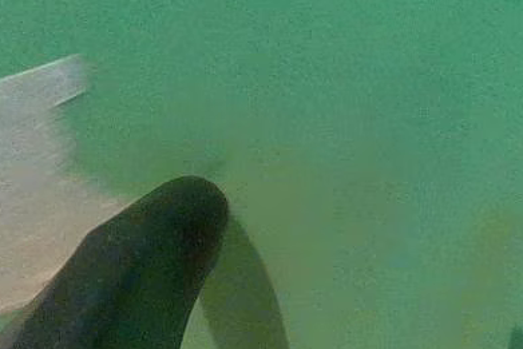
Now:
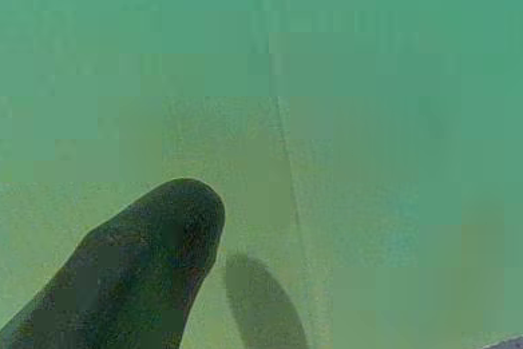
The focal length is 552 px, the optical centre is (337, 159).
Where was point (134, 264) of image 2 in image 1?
on the gripper
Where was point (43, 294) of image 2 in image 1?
on the gripper
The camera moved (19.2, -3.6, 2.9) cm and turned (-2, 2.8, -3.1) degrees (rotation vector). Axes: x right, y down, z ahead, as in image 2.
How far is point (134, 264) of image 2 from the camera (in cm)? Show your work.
Same point in image 1: it moves with the camera, so can't triangulate
Depth ≈ 7.1 cm
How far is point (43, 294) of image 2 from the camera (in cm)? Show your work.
Same point in image 1: it moves with the camera, so can't triangulate
Depth ≈ 6.8 cm
